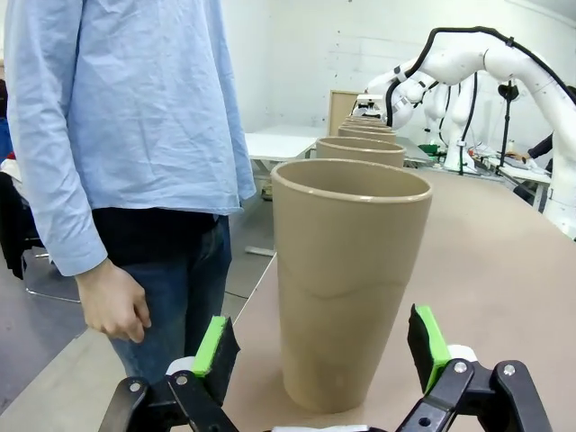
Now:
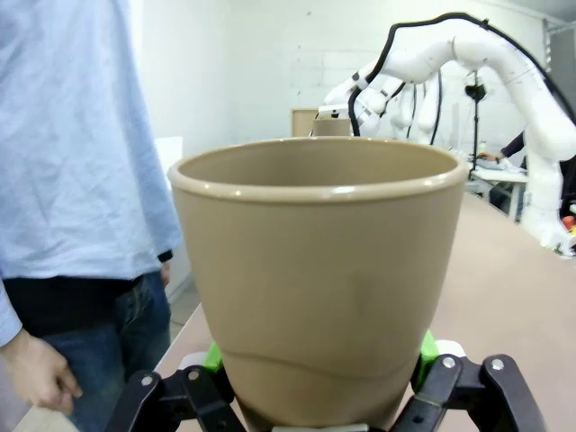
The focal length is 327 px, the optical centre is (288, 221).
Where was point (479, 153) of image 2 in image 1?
[507, 151]
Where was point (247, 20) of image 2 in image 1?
[288, 1]
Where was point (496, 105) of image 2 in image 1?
[527, 107]
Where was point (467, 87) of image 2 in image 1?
[500, 86]
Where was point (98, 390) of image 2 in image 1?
[163, 324]
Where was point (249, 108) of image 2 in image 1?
[286, 87]
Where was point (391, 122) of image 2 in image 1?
[425, 113]
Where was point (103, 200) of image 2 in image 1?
[203, 145]
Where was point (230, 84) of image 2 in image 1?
[269, 62]
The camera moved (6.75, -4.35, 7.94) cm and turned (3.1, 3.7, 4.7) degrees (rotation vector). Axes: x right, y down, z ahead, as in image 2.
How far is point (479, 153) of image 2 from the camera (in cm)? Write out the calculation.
Match in image 1: (507, 151)
Lens distortion: too large to triangulate
Depth by eye: about 256.1 cm
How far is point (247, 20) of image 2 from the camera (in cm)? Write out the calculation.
Match in image 1: (288, 1)
Lens distortion: too large to triangulate
Depth by eye: about 316.9 cm
